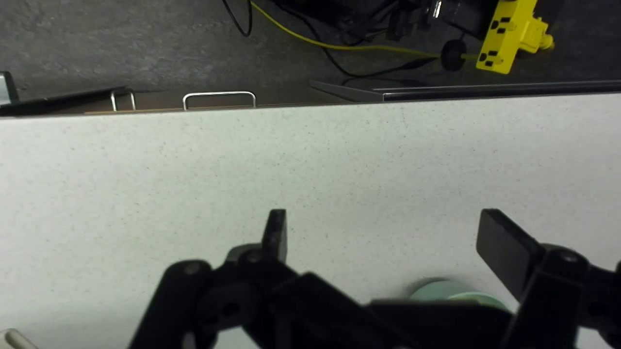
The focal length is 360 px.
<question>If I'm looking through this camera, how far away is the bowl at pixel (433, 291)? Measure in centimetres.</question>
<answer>49.4</answer>
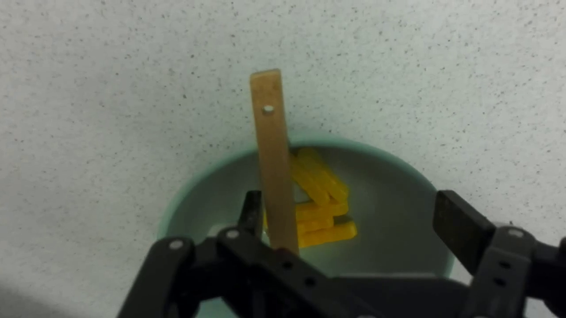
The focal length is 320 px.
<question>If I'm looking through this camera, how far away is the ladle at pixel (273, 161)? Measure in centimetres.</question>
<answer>14.1</answer>
